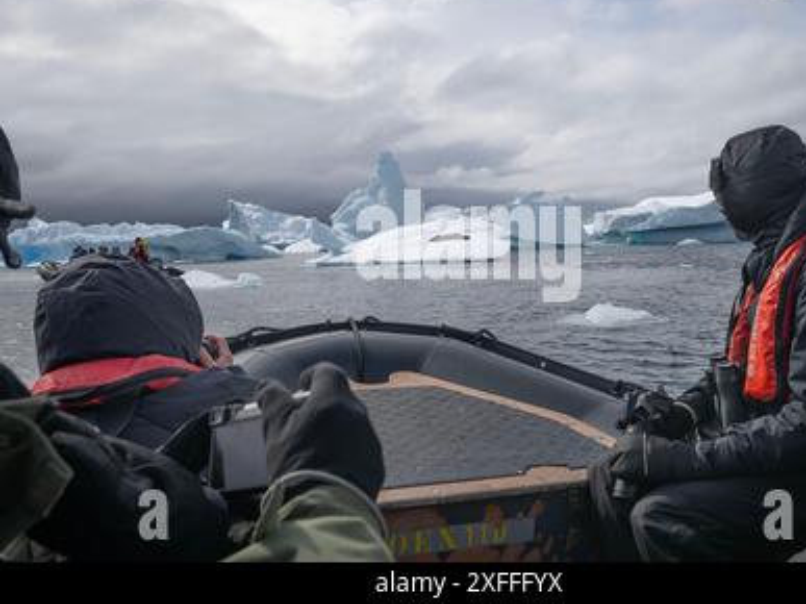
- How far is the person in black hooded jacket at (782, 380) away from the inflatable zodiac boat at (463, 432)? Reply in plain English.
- It comes to 1.1 m.
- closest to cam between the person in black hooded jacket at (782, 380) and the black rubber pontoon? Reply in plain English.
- I'd say the person in black hooded jacket.
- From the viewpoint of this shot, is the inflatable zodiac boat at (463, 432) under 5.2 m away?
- Yes.
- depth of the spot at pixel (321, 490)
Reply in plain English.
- The depth is 1.6 m.
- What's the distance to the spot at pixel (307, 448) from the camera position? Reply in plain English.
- Depth: 1.7 m.
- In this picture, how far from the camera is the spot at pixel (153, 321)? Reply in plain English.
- It's 2.6 m away.
